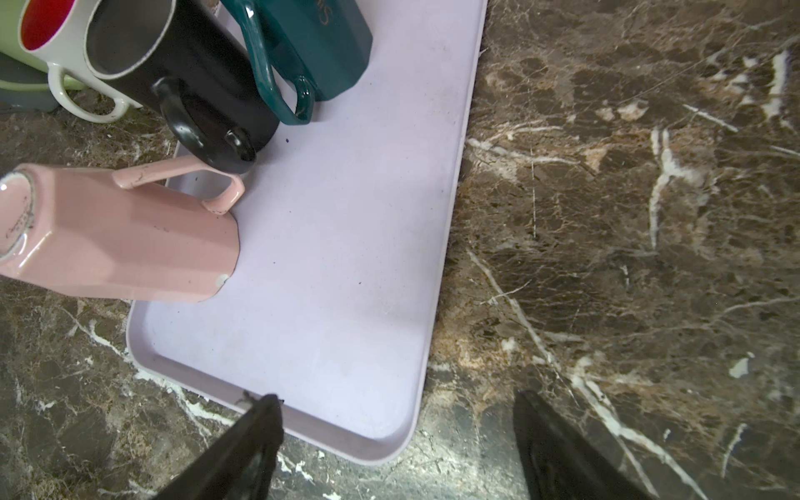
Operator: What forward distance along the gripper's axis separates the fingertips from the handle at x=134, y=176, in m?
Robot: 0.114 metres
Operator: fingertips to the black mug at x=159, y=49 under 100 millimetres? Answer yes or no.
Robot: no
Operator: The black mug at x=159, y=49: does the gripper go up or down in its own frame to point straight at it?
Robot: up
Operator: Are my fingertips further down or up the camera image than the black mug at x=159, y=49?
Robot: down
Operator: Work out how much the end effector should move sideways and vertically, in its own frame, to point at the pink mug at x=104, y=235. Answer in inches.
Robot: left by 6.5 inches and up by 0.9 inches
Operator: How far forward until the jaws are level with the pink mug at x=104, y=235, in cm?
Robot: 8.4 centimetres
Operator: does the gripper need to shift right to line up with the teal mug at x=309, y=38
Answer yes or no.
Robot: no
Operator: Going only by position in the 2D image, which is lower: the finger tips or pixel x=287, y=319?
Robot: the finger tips
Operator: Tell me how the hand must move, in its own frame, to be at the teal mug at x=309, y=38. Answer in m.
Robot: left by 0.059 metres, up by 0.121 metres and forward by 0.170 metres
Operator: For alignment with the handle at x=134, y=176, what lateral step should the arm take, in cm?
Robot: left by 16.3 centimetres
